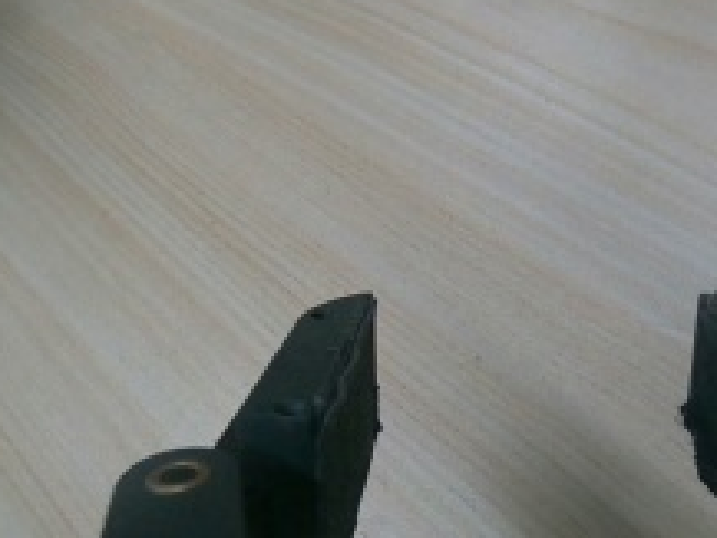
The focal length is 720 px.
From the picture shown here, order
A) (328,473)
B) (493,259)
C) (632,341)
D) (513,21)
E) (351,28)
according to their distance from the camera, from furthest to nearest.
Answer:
(351,28), (513,21), (493,259), (632,341), (328,473)

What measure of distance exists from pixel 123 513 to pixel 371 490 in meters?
0.09

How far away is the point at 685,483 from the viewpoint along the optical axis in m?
0.12

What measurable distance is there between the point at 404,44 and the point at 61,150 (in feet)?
0.35

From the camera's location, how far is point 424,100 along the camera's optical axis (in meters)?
0.18

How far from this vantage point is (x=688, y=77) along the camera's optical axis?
0.16 m

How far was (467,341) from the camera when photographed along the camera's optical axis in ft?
0.49

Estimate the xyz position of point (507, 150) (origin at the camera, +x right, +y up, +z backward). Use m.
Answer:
(0.035, 0.028, -0.166)

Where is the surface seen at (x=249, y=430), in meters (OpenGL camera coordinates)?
(-0.010, -0.016, -0.073)

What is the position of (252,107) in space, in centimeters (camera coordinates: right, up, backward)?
(-2.8, 4.4, -20.5)

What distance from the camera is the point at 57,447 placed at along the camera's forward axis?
0.18 metres

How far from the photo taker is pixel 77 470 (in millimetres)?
174

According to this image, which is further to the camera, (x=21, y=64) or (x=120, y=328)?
(x=21, y=64)

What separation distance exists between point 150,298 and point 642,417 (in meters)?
0.12

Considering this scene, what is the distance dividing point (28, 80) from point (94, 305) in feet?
0.31

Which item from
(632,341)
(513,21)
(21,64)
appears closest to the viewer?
(632,341)

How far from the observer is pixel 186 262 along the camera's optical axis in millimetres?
189

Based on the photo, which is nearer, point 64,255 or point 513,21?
point 513,21

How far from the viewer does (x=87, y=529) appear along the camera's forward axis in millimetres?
166

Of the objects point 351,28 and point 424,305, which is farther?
point 351,28

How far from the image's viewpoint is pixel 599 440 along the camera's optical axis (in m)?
0.13

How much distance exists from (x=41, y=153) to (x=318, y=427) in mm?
188

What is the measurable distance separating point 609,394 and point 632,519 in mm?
24
